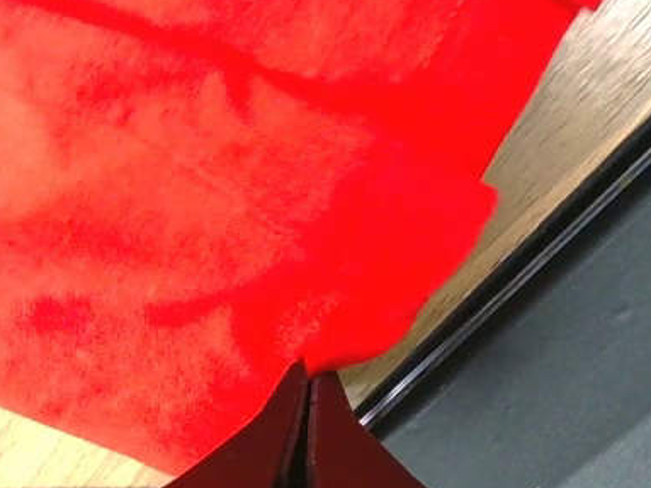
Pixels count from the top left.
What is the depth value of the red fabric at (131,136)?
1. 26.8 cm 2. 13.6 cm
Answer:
2. 13.6 cm
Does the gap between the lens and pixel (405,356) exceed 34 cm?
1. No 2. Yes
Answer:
1. No
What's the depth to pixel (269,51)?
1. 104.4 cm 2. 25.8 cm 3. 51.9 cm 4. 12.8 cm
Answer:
4. 12.8 cm
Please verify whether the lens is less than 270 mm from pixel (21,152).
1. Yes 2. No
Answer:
1. Yes
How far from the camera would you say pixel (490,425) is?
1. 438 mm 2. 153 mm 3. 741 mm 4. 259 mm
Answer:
2. 153 mm
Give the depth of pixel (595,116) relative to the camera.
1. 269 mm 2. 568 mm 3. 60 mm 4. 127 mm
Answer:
4. 127 mm
